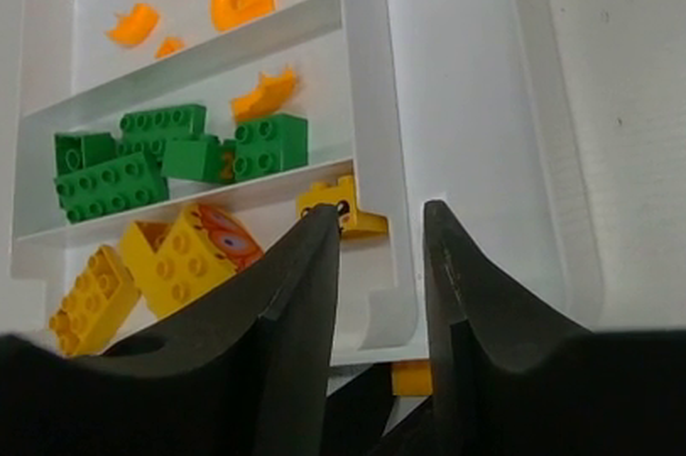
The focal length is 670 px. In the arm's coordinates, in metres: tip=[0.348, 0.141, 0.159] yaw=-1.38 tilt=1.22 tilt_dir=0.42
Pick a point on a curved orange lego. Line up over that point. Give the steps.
Curved orange lego: pixel (136, 24)
Going straight down, the gripper lands at: (575, 258)
Error right in the image ≈ -0.260 m
Error up in the image ≈ 0.157 m
Image right, in the arm's axes = (cos(yaw), sin(yaw)) = (cos(-1.38), sin(-1.38)) = (0.190, -0.982)
Image up, in the arm's axes = (-sin(yaw), cos(yaw)) = (0.982, 0.190)
Move = error right × image right + error up × image up = -0.260 × (0.190, -0.982) + 0.157 × (0.982, 0.190) = (0.105, 0.285) m
New position = tip + move = (0.348, 0.141) + (0.105, 0.285) = (0.453, 0.426) m
Length of the move = √(0.105² + 0.285²) = 0.304 m
Lined up to begin with (within 0.02 m)? 0.304 ≥ 0.02, so no
